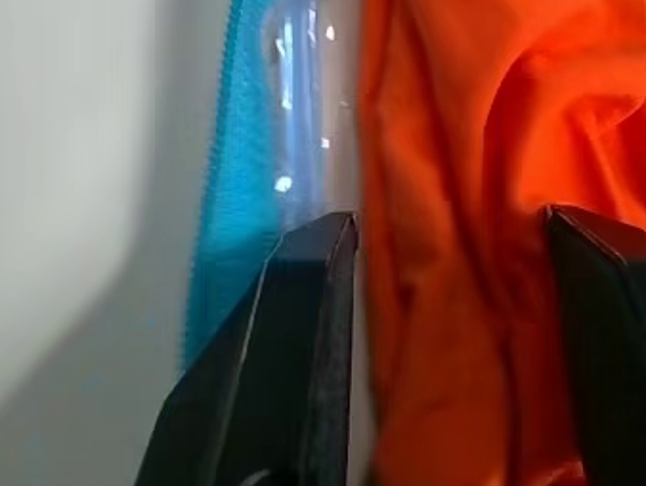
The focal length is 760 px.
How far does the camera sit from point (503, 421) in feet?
0.29

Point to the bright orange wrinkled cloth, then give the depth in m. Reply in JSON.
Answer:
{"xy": [553, 56], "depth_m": 0.101}

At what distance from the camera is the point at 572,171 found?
9.9 centimetres

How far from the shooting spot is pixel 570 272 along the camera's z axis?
0.276 feet

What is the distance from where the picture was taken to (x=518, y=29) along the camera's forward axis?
9.7cm

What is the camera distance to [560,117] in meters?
0.10

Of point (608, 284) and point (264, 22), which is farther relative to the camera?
point (264, 22)

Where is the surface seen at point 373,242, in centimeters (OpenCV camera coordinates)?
(0.7, 0.0, 10.3)

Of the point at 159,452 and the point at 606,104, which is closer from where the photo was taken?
the point at 159,452

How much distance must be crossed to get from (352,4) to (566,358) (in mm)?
59

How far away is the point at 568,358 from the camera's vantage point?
0.09 m

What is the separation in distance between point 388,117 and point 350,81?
0.01 metres

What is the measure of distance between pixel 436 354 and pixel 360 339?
1.1cm

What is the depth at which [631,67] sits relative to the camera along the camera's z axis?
0.10 m

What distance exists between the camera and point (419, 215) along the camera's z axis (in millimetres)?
99

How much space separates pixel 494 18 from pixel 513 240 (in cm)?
3.0

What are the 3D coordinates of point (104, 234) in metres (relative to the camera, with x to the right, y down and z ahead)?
(-0.031, -0.001, 0.111)
